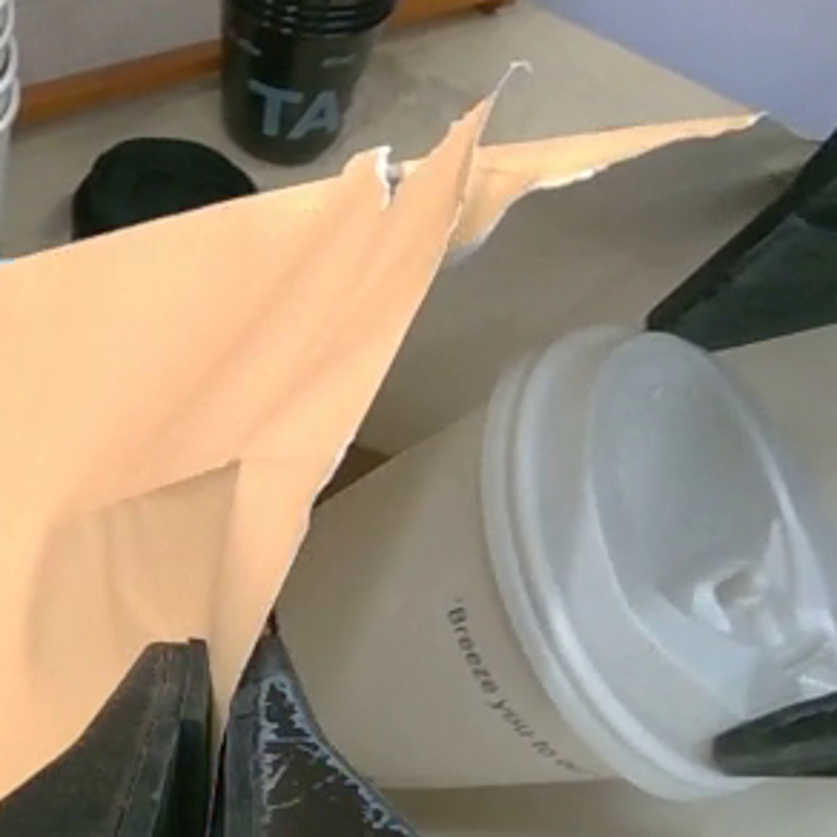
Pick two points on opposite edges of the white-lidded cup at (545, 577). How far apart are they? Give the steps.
True size: about 7.9 cm
Opposite edges: (441, 433), (703, 795)
Apparent size = sqrt((703 - 441)^2 + (795 - 433)^2) = 447 px
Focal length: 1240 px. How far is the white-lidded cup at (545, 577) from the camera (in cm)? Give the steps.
Distance from the camera = focal length * true size / apparent size = 1240 * 7.9 / 447 = 21.9 cm
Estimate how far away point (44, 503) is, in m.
0.188
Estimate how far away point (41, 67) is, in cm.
65.4
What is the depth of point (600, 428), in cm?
21.5
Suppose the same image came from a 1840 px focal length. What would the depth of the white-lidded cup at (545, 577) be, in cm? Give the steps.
Distance from the camera = focal length * true size / apparent size = 1840 * 7.9 / 447 = 32.5 cm
